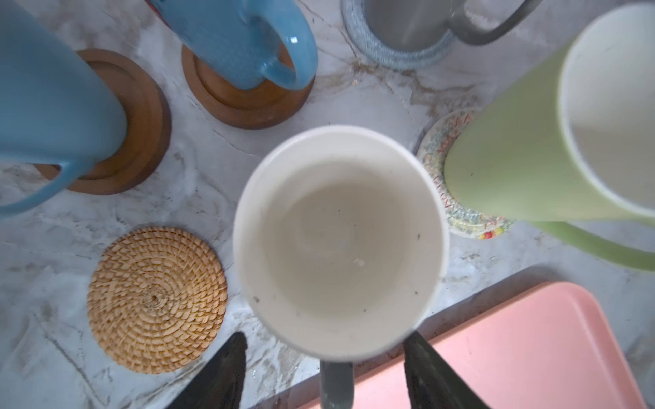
Suppose you stand behind the camera facing the same way. Which shoulder, left or right, is the light blue mug near [227, 38] closer to?
Answer: left
Suppose a fan blew on the rattan coaster near [156, 301] from the side that faces away from the centre of the picture. Which way would it get pushed, right or left?
Answer: right
